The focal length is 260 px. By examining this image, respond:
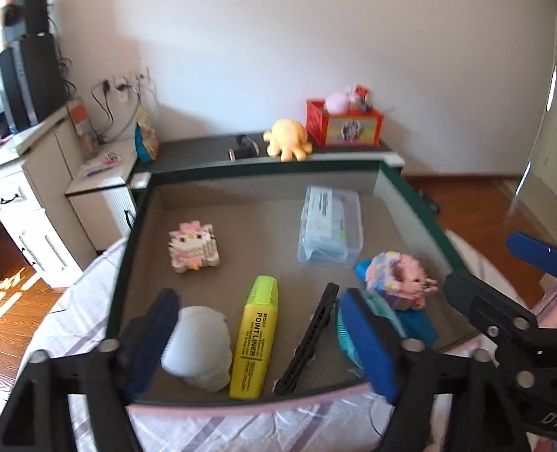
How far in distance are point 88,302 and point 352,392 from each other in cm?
23.8

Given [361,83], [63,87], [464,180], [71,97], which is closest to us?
[63,87]

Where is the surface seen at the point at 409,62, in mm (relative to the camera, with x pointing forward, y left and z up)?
(1125, -748, 896)

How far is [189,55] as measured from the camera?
3.037ft

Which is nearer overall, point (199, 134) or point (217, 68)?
point (217, 68)

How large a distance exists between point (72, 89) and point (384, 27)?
1569 mm

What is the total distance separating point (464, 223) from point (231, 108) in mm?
1579

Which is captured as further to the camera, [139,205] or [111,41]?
[111,41]

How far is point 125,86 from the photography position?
91.0cm

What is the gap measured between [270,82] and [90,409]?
1.273 m

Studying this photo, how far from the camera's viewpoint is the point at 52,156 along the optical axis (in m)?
0.704

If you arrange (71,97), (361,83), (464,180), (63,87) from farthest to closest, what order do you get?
(464,180), (361,83), (71,97), (63,87)

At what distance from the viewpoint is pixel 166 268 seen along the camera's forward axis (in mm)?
232

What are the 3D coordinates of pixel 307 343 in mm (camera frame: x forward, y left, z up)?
(177, -22, -85)

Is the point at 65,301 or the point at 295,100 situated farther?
the point at 295,100

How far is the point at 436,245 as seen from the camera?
0.726 ft

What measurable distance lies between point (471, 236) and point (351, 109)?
43.21 inches

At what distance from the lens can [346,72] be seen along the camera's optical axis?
1.128 m

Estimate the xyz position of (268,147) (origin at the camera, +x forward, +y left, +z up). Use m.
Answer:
(1.057, 0.039, 0.323)

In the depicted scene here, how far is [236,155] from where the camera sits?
100.1cm

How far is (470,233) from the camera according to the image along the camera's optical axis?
1.369 metres

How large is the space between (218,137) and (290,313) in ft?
3.711

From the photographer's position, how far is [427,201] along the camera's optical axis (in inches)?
61.39
